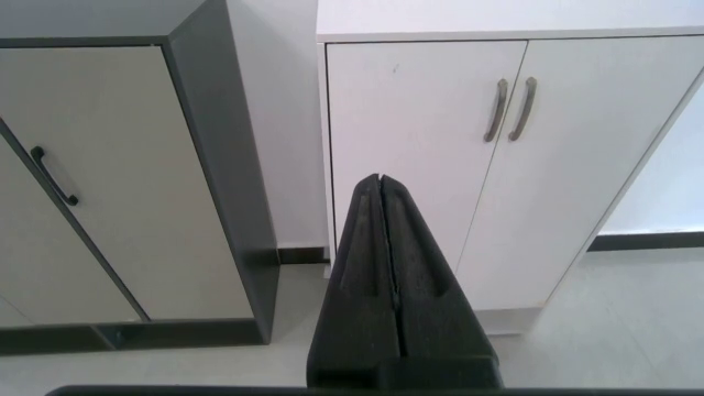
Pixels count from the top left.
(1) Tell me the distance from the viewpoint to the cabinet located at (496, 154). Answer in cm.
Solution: about 53.5 centimeters
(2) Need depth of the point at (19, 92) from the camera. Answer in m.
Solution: about 0.449 meters
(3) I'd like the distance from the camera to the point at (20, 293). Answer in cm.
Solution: about 73.0 centimeters
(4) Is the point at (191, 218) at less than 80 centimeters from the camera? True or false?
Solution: true
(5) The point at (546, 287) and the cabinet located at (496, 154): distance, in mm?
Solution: about 410 millimeters
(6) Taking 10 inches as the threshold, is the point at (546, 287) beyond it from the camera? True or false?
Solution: true
